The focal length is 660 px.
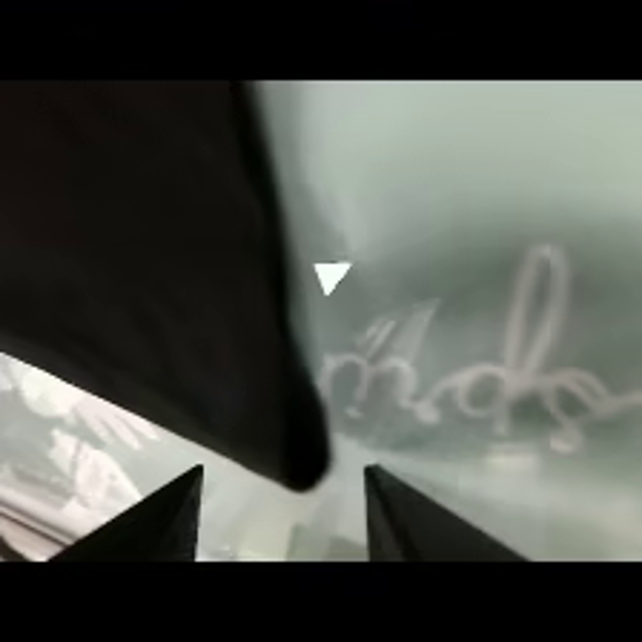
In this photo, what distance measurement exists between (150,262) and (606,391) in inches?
4.80

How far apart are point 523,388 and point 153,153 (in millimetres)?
103

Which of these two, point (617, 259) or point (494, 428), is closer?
point (617, 259)

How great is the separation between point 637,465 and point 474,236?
0.212 feet

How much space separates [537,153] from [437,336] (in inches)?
1.99

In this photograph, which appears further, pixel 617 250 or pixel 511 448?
pixel 511 448

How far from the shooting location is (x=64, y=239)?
20.2cm

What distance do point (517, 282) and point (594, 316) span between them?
0.61 inches

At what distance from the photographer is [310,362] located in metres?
0.183

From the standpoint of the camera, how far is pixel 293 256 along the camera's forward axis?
159mm

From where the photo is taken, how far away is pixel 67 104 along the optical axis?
16.5cm

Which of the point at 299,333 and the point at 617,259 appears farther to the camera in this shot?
the point at 299,333

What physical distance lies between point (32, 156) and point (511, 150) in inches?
5.15

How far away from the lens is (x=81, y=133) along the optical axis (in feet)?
0.552

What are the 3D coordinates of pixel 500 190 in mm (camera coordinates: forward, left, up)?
(119, -40, 30)

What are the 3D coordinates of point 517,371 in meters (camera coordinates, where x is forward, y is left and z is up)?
(0.145, -0.053, -0.003)

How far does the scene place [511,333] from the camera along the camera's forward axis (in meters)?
0.139

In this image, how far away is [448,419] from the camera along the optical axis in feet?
0.554

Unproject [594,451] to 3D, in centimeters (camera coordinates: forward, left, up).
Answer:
(14.9, -7.1, -2.1)

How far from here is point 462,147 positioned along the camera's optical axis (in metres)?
0.117

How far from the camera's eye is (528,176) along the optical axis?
0.374 feet
